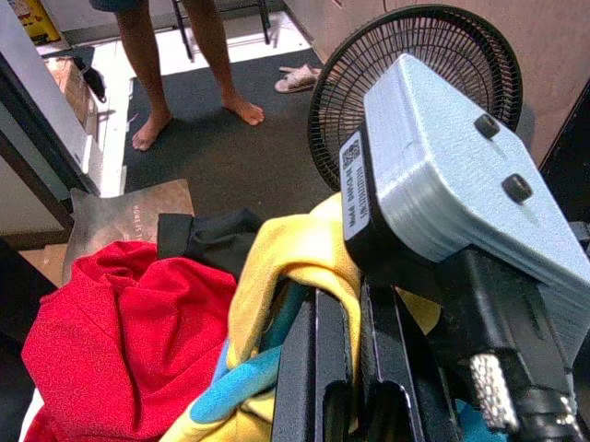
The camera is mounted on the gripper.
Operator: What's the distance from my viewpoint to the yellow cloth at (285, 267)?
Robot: 8.9 centimeters
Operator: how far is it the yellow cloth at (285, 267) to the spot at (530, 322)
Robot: 5.0 centimeters
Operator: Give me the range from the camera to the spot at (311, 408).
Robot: 6.2 centimeters
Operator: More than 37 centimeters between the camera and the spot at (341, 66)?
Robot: yes
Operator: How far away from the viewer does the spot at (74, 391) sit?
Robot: 24.8 centimeters
